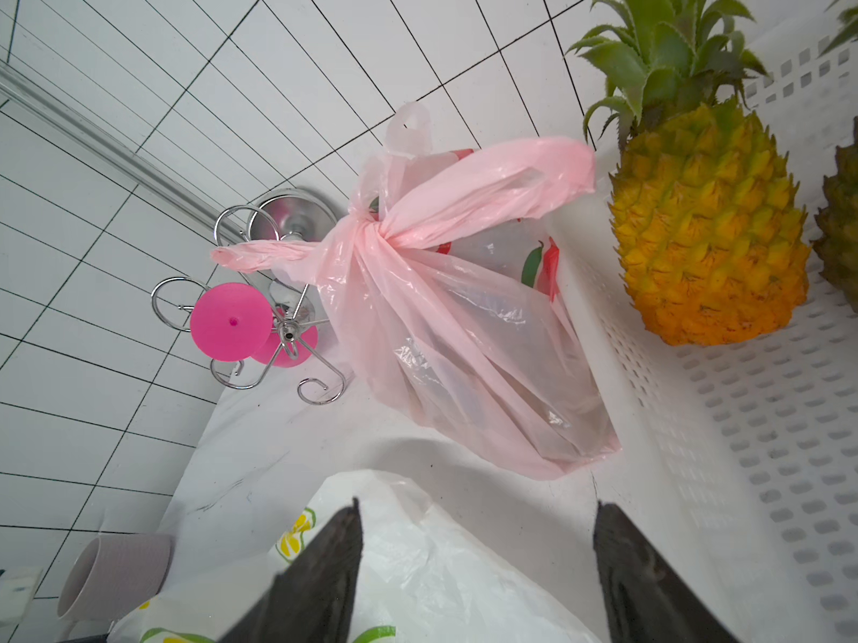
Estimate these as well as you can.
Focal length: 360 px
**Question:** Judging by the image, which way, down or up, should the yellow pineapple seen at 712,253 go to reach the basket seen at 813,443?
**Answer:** down

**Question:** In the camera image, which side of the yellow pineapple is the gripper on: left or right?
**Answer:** left

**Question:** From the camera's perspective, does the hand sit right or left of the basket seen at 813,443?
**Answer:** left

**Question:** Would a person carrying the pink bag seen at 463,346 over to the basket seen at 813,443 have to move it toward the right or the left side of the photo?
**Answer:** right

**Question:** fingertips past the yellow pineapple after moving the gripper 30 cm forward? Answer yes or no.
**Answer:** yes

